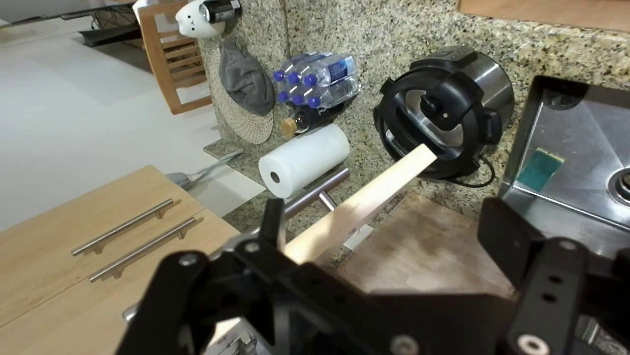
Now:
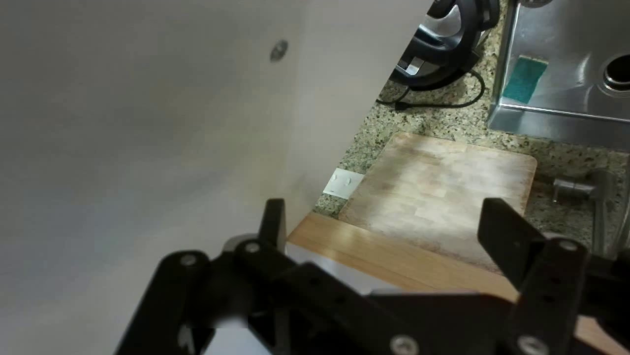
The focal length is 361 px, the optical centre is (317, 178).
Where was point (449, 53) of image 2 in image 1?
[449, 161]
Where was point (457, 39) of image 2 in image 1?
[458, 152]
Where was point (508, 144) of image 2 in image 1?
hidden
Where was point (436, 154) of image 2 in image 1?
[442, 224]
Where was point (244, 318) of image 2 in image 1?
on the gripper
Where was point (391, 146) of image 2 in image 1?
[402, 207]
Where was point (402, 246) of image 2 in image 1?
hidden
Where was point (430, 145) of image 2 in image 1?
[438, 214]
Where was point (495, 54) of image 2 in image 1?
[507, 150]
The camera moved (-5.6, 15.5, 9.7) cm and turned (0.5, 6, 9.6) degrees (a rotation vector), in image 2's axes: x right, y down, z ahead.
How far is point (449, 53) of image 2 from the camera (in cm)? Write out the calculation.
In image 1: (449, 161)
Lens distortion: small
Without the rotation = (449, 161) rotated by (-0.5, -6, -9.6) degrees = (403, 147)
Disparity in y = 147 - 53 = 94 px
Pixels from centre = 147 - 178 = -31 px
Depth = (focal length * move down - pixels from centre * move ahead) / disparity = (361 * 15.5 - (-31) * 9.7) / 94 = (5595.5 - (-300.7)) / 94 = 5896.2 / 94 = 62.7 cm
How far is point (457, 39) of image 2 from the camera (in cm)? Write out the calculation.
In image 1: (458, 152)
Lens distortion: small
Without the rotation = (458, 152) rotated by (-0.5, -6, -9.6) degrees = (410, 137)
Disparity in y = 137 - 39 = 98 px
Pixels from centre = 137 - 178 = -41 px
Depth = (focal length * move down - pixels from centre * move ahead) / disparity = (361 * 15.5 - (-41) * 9.7) / 98 = (5595.5 - (-397.7)) / 98 = 5993.2 / 98 = 61.2 cm
